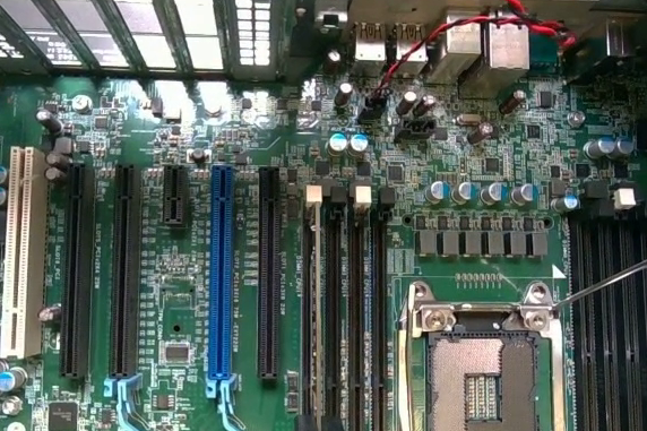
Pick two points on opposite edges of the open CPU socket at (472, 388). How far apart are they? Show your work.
True size ≈ 7.7 cm
Endpoints: (397, 388), (563, 388)
Size in the image = 563 - 397 = 166 px
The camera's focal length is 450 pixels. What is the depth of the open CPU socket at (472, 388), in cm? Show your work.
Distance = focal length * true size / size in the image = 450 * 7.7 / 166 = 20.9 cm
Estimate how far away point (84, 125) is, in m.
0.20
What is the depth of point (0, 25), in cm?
16.4
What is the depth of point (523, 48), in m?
0.18
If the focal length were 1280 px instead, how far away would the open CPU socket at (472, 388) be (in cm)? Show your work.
Distance = focal length * true size / size in the image = 1280 * 7.7 / 166 = 59.4 cm
